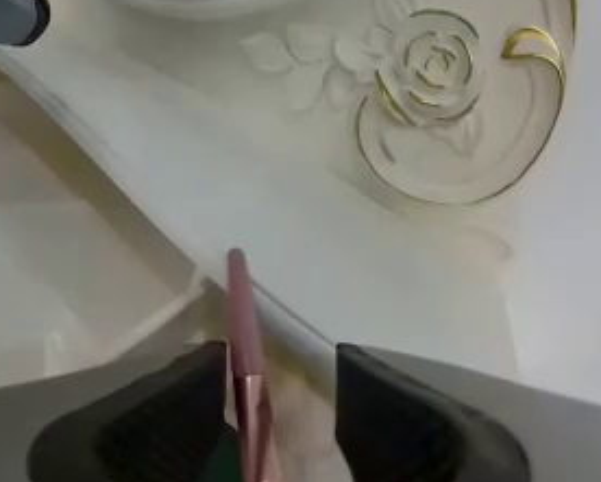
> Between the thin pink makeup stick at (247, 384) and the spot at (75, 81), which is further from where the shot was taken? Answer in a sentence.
For the spot at (75, 81) versus the thin pink makeup stick at (247, 384), the deeper object is the spot at (75, 81).
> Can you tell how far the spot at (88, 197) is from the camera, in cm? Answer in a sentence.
The estimated depth of the spot at (88, 197) from the camera is 23.8 centimetres.
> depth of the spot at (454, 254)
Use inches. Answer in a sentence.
Looking through the camera, the spot at (454, 254) is about 8.9 inches away.
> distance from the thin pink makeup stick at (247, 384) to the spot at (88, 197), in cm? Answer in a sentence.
The direct distance between the thin pink makeup stick at (247, 384) and the spot at (88, 197) works out to 21.6 centimetres.
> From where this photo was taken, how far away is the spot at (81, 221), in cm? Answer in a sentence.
Relative to the camera, the spot at (81, 221) sits at a depth of 22.1 centimetres.
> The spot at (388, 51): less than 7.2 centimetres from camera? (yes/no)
No.
